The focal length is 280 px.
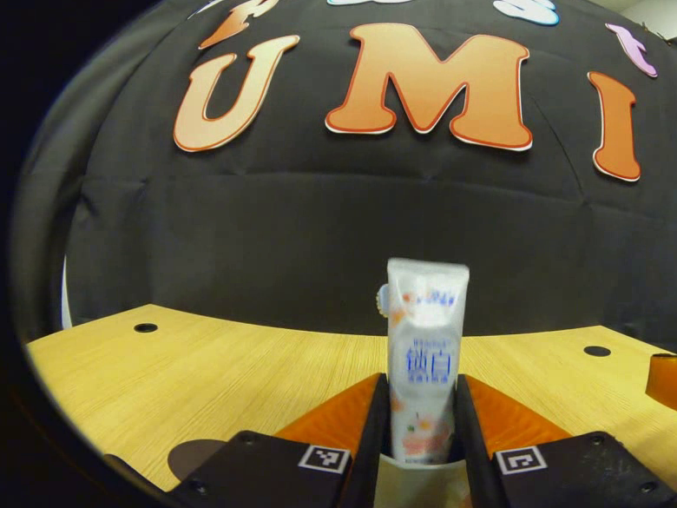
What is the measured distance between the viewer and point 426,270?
0.128 meters

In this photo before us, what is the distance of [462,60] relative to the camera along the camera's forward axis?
0.374m

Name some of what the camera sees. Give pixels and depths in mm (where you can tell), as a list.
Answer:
- cup [419,486]
- toothpaste [425,346]: 116 mm

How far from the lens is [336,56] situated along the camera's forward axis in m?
0.434

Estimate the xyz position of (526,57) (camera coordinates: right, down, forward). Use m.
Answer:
(0.336, -0.481, 0.337)

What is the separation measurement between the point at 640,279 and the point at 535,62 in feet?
2.130

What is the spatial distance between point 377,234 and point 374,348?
222mm

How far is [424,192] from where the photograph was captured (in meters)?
0.444

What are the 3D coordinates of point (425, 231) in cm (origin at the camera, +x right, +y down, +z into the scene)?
(14.7, -4.4, 45.4)

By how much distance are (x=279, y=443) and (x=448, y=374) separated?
84mm

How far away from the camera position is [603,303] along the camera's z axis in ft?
1.313

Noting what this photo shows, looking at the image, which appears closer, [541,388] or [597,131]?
[541,388]

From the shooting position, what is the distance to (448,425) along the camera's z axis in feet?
0.338

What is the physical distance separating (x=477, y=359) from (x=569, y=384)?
0.509 ft

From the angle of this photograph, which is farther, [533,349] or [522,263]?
[522,263]

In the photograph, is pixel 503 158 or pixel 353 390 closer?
pixel 353 390

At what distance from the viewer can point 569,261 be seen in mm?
408

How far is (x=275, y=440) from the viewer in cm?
7.4
